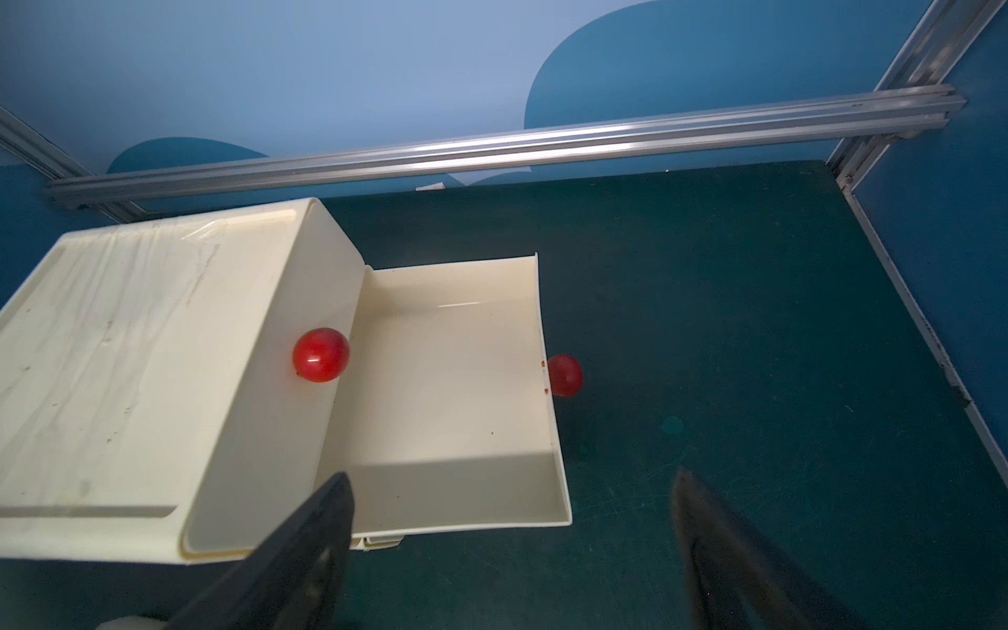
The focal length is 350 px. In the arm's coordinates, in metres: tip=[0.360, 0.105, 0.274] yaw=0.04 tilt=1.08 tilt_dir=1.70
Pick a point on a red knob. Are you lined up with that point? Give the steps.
Red knob: pixel (321, 355)
Spot straight below the gripper: (555, 542)
Offset right in the picture ≈ -0.127 m
Offset up in the picture ≈ 0.083 m
Picture right, in the arm's axes = (cos(yaw), sin(yaw)) = (cos(0.04), sin(0.04)) = (0.999, 0.040)
Picture up, in the arm's axes = (-sin(yaw), cos(yaw)) = (-0.040, 0.999)
Move = offset right × picture right + offset up × picture up = -0.127 × (0.999, 0.040) + 0.083 × (-0.040, 0.999) = (-0.130, 0.078) m
New position = tip + move = (0.360, 0.105) + (-0.130, 0.078) = (0.230, 0.183) m
Distance to move = √((-0.130)² + 0.078²) = 0.152 m
Lined up (within 0.02 m)? 0.152 ≥ 0.02, so no
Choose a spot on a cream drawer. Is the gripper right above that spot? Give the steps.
Cream drawer: pixel (453, 394)
Spot straight below the gripper: (555, 542)
Offset right in the picture ≈ -0.075 m
Offset up in the picture ≈ 0.096 m
Picture right, in the arm's axes = (cos(yaw), sin(yaw)) = (cos(0.04), sin(0.04)) = (0.999, 0.040)
Picture up, in the arm's axes = (-sin(yaw), cos(yaw)) = (-0.040, 0.999)
Move = offset right × picture right + offset up × picture up = -0.075 × (0.999, 0.040) + 0.096 × (-0.040, 0.999) = (-0.079, 0.093) m
New position = tip + move = (0.360, 0.105) + (-0.079, 0.093) = (0.281, 0.198) m
Distance to move = √((-0.079)² + 0.093²) = 0.122 m
Lined up (within 0.02 m)? 0.122 ≥ 0.02, so no
